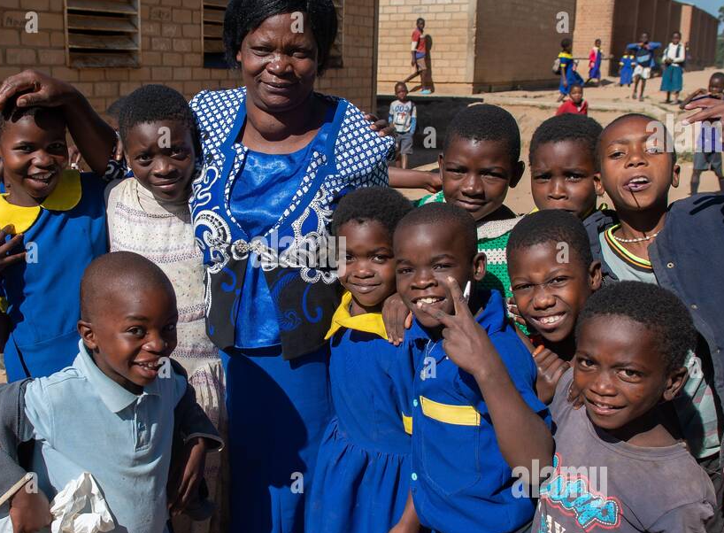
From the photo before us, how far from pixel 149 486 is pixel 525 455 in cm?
95

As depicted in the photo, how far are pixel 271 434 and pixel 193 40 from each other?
910 cm

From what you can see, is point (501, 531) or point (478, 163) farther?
point (478, 163)

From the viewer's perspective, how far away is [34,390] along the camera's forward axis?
5.97ft

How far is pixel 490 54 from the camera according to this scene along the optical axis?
783 inches

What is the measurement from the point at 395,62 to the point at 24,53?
40.8 ft

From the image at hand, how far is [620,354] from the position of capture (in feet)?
6.01

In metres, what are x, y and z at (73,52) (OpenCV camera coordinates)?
(-3.36, -2.49, 8.72)

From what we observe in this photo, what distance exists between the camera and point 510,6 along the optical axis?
20.7 m

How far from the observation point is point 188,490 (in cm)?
199

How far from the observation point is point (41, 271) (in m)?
2.26

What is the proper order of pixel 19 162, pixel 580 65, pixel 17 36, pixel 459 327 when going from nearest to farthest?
1. pixel 459 327
2. pixel 19 162
3. pixel 17 36
4. pixel 580 65

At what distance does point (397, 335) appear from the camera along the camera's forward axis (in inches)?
80.7

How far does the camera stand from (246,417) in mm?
2277

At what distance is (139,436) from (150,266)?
0.44 meters

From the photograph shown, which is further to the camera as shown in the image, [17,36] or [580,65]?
[580,65]

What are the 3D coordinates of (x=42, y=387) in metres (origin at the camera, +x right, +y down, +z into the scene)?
(-0.79, 0.30, 1.83)

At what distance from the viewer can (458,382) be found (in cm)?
198

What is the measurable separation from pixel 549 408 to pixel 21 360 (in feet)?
5.15

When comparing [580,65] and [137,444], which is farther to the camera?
[580,65]

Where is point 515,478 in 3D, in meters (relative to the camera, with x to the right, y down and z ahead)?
(0.39, 0.55, 1.99)

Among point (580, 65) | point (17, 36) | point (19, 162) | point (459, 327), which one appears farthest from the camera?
point (580, 65)

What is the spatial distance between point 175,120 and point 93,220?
42cm
